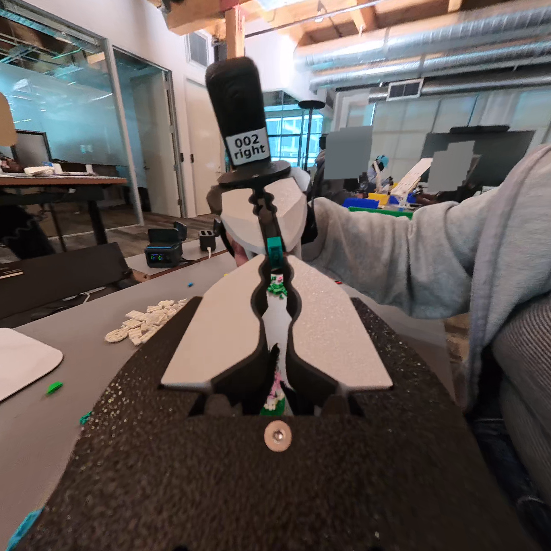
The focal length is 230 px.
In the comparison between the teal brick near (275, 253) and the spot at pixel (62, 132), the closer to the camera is the teal brick near (275, 253).
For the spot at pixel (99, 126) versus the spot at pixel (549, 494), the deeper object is the spot at pixel (99, 126).
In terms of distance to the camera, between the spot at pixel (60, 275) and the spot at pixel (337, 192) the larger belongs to the spot at pixel (337, 192).
